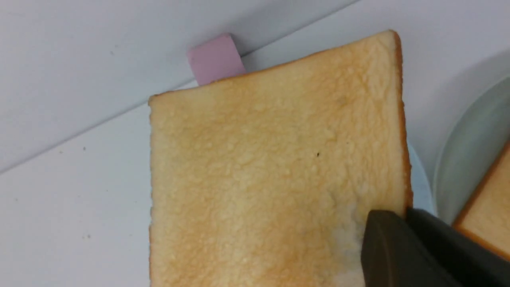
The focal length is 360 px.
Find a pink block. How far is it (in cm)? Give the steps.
Position in the image: (215, 62)
Endpoints: (192, 71), (237, 52)
Apparent size = √((237 − 192)² + (71 − 52)²) = 49 px
Actual size ≈ 3.6 cm
Depth = focal length × actual size / apparent size = 360 × 3.6 / 49 = 26.4 cm
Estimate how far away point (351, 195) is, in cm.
12.9
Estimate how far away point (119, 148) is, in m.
0.302
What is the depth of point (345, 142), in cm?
13.3
